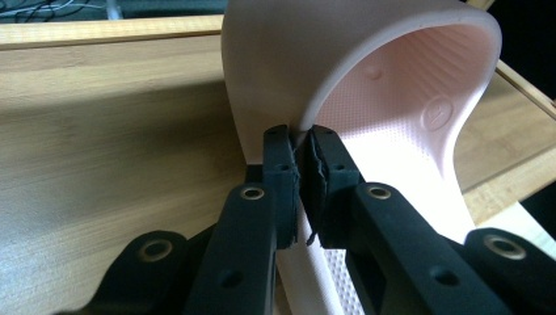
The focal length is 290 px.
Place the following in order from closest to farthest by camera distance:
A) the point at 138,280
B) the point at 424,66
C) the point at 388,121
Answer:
the point at 138,280
the point at 424,66
the point at 388,121

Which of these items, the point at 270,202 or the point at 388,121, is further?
the point at 388,121

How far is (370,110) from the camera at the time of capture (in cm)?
21.5

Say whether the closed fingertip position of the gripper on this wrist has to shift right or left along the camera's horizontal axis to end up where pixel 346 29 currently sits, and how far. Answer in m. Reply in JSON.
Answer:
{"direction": "right", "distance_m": 0.020}

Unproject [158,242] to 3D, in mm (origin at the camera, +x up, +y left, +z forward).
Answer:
(-19, 27, 65)

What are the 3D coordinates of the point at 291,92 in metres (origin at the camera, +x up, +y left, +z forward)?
(0.028, -0.006, 0.122)

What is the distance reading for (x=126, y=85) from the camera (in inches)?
11.04

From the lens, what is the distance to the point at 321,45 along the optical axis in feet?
0.35

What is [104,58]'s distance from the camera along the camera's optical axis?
29.6 centimetres

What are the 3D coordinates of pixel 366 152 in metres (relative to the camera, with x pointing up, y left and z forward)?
(0.004, -0.066, 0.213)

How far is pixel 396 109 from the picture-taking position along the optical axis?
0.21 m

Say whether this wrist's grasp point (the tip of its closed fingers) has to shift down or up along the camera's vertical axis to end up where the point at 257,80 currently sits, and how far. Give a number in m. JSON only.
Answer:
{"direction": "up", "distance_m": 0.037}

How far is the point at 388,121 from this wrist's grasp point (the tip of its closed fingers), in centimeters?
13.3

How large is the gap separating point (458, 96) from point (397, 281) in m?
0.17

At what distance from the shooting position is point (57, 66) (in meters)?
0.28

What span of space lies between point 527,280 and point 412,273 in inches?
0.92

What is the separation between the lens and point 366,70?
0.694 feet

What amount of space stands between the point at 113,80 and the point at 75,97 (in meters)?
0.04

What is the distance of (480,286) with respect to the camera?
4.9cm

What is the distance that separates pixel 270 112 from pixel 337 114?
0.09 m

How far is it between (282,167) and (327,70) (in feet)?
0.13

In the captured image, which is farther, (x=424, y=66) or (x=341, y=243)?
(x=424, y=66)

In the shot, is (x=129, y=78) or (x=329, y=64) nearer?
(x=329, y=64)

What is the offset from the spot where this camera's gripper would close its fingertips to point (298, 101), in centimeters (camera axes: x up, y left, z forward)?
(1.8, -0.4, 0.9)

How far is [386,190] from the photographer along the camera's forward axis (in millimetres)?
78

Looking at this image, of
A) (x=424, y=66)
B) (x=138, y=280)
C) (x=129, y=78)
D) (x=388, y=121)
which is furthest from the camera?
(x=129, y=78)

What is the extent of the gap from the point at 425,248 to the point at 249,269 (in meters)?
0.04
